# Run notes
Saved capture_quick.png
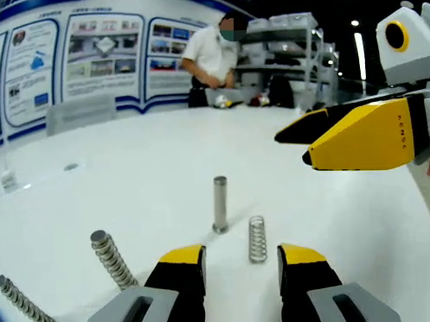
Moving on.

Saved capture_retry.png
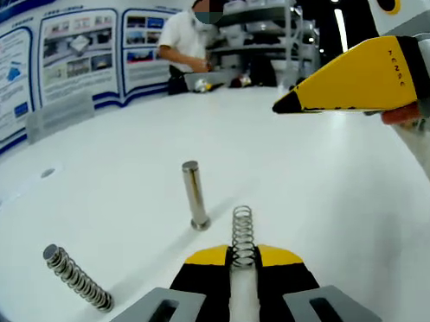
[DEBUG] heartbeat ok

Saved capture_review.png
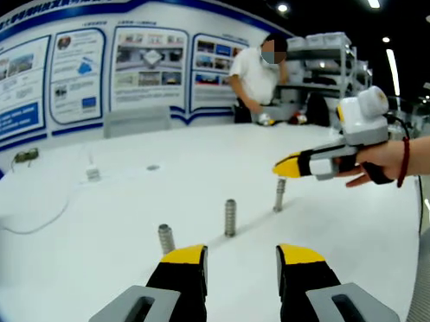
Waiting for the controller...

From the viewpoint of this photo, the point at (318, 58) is 222.2 centimetres away.
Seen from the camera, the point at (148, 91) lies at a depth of 196.9 centimetres.
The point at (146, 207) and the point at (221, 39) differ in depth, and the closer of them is the point at (146, 207).
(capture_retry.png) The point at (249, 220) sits 14.0 centimetres from the camera.
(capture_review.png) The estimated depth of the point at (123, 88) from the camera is 178.6 centimetres.
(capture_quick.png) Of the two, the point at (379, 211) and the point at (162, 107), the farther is the point at (162, 107).
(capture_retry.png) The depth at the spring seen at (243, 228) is 13.2 centimetres.
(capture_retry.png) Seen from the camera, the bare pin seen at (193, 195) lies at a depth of 13.2 centimetres.
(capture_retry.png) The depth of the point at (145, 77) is 201.3 centimetres.
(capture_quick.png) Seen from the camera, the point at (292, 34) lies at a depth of 189.5 centimetres.
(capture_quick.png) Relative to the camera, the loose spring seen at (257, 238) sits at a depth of 15.1 centimetres.
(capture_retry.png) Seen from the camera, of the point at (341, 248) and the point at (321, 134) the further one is the point at (321, 134).
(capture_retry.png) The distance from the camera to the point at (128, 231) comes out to 14.6 centimetres.
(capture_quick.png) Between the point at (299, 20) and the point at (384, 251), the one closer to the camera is the point at (384, 251).
